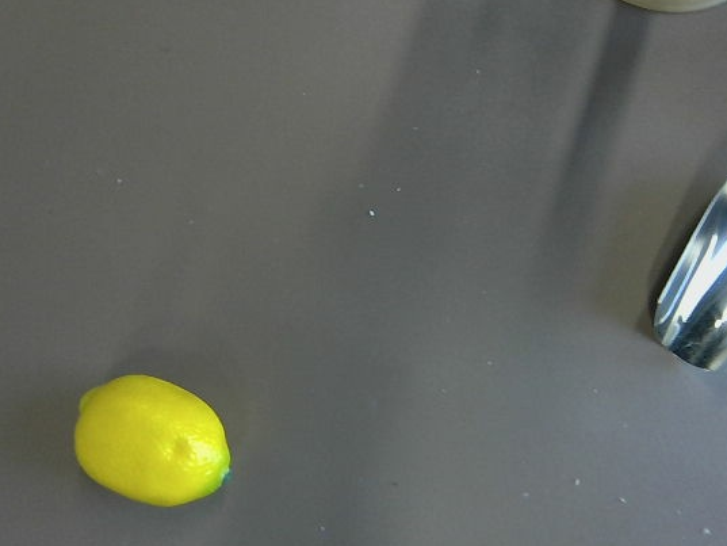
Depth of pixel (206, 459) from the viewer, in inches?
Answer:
13.7
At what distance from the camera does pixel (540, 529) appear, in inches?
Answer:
14.8
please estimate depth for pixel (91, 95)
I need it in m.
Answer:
0.418
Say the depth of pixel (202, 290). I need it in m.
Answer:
0.401
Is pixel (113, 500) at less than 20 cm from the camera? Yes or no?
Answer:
no
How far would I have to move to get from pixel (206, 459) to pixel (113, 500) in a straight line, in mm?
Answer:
87
